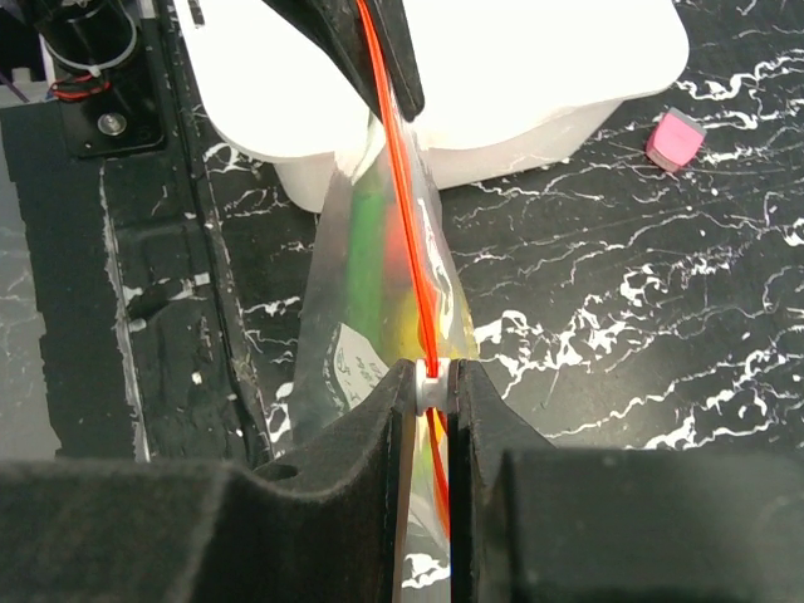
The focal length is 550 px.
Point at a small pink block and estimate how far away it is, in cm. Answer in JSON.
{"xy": [676, 141], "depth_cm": 50.6}
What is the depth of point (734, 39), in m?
0.58
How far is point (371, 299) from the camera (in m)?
0.18
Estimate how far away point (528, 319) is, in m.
0.45
